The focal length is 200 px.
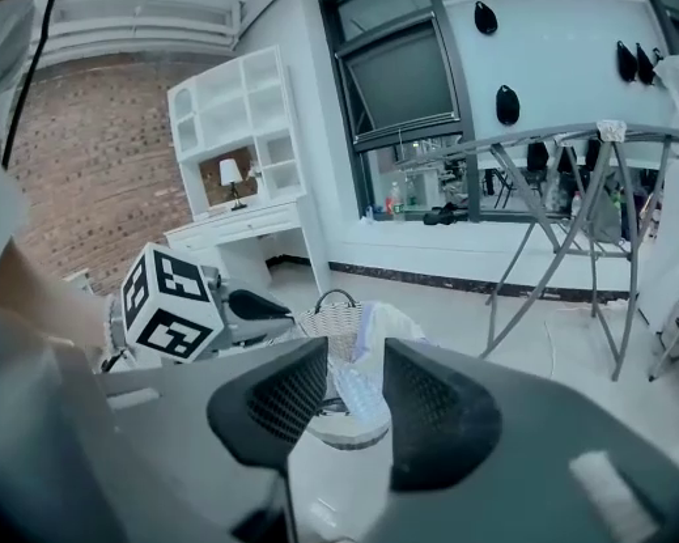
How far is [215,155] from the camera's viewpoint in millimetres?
1348

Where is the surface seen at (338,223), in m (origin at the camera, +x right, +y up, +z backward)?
(-0.013, 0.383, -1.535)

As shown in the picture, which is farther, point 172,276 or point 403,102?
point 403,102

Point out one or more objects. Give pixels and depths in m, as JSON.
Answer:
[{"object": "basket", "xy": [329, 318], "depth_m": 0.686}]

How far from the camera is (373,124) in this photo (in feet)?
4.499

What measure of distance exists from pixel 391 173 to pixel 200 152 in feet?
5.157

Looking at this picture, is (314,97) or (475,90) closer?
(475,90)

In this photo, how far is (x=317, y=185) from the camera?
1.483m

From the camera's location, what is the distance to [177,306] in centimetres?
14.9

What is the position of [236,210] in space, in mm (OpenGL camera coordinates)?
(-785, 440, -1358)

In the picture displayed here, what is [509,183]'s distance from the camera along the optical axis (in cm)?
97.4

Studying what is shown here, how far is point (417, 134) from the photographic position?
1.074 metres

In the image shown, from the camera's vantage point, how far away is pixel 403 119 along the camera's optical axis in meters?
1.211

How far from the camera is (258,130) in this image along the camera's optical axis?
1132 mm

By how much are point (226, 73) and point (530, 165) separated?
7.455ft

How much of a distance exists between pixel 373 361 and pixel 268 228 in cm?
86.9

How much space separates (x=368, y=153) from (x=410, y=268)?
1093 millimetres

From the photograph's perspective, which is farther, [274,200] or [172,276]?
[274,200]
